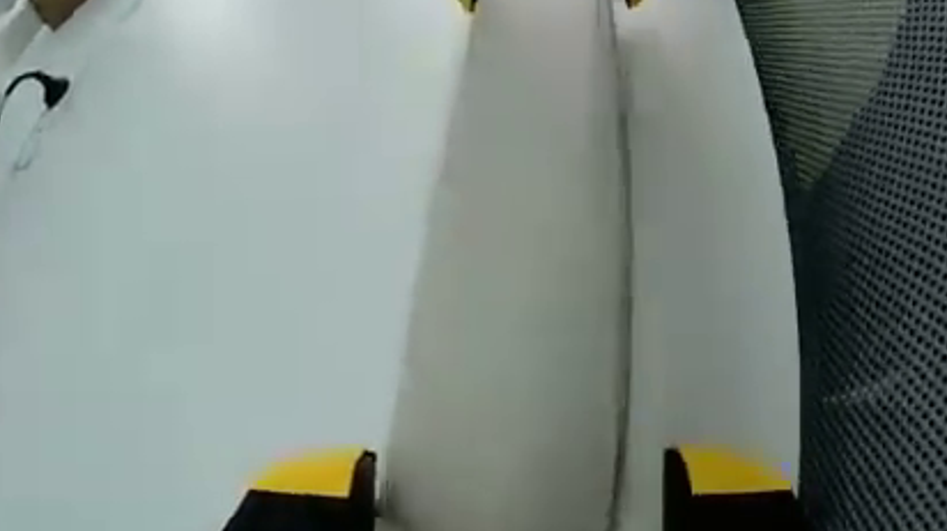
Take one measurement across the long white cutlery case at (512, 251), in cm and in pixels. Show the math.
Physical size: about 5.6 cm
Endpoints: (426, 236), (628, 271)
Size in the image = sqrt((628 - 426)^2 + (271 - 236)^2) = 205 px
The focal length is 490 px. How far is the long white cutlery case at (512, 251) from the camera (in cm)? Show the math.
Depth = focal length * physical size / size in the image = 490 * 5.6 / 205 = 13.4 cm
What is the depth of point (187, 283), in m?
0.168
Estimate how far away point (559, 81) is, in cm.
16.4
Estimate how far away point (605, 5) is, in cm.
18.2
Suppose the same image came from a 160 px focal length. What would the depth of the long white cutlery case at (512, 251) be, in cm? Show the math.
Depth = focal length * physical size / size in the image = 160 * 5.6 / 205 = 4.4 cm
